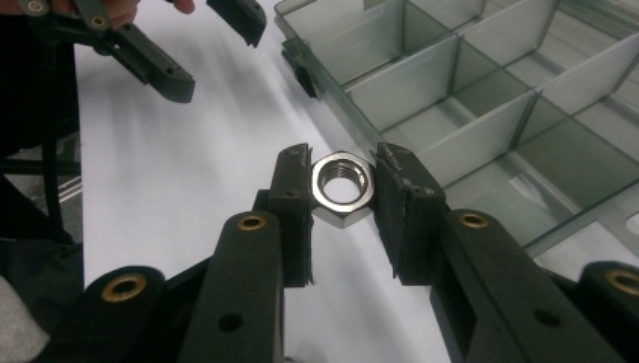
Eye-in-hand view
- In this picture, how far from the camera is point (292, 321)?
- Depth: 0.147 metres.
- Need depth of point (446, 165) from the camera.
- 0.146 metres, roughly.
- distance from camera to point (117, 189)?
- Depth: 0.216 metres.
